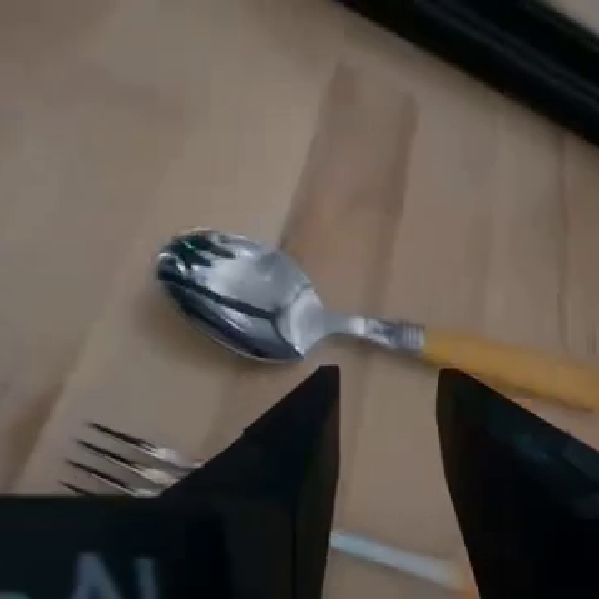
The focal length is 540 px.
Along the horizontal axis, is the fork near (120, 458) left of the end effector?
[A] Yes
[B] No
A
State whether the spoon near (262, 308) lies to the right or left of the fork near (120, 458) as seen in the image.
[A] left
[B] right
B
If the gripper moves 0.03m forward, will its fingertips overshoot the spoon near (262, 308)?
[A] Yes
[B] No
B
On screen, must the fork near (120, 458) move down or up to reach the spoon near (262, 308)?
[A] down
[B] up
B
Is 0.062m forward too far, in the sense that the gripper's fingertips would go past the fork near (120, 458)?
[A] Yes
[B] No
A
